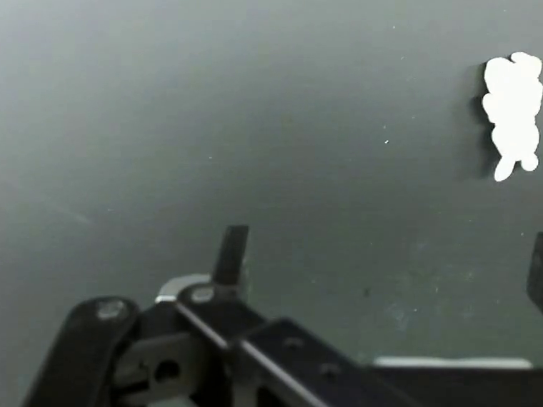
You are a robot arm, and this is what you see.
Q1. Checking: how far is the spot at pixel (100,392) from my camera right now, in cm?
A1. I'd say 8.9 centimeters.

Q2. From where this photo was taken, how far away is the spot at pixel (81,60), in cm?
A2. I'd say 40.0 centimeters.

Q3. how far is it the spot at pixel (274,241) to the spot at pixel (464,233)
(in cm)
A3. Best guess: 17.1 centimeters.

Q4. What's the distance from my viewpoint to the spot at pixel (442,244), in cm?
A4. I'd say 47.3 centimeters.

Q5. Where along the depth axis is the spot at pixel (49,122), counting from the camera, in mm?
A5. Estimated at 420 millimeters.

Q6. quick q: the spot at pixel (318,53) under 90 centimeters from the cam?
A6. Yes.

